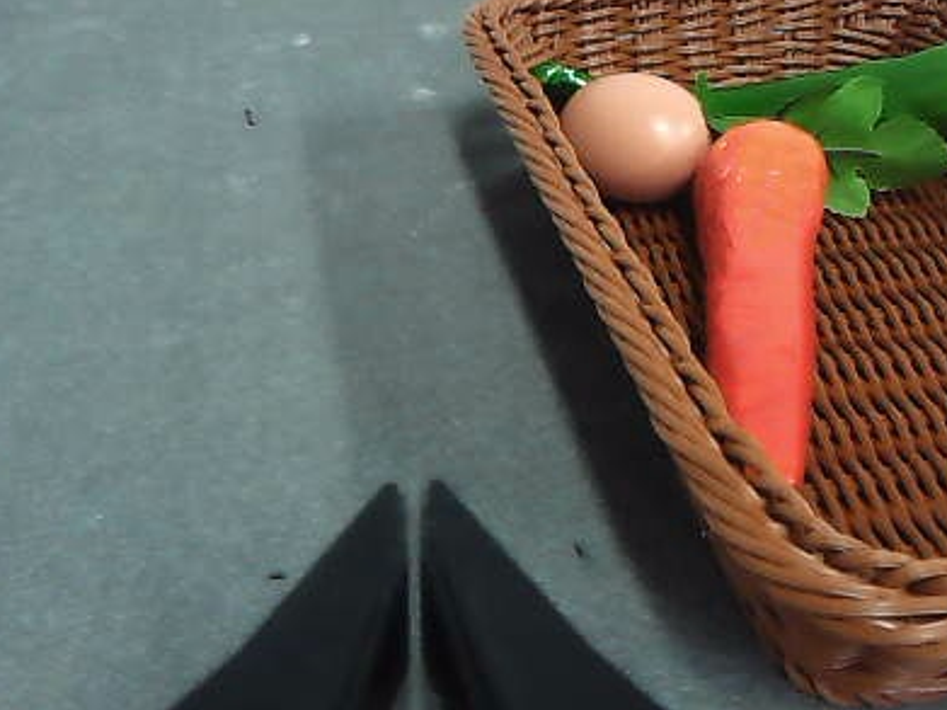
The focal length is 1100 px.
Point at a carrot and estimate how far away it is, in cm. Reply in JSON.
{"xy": [761, 185], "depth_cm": 32.0}
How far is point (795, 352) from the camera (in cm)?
27.6
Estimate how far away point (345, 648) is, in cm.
8.5
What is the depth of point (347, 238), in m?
0.390
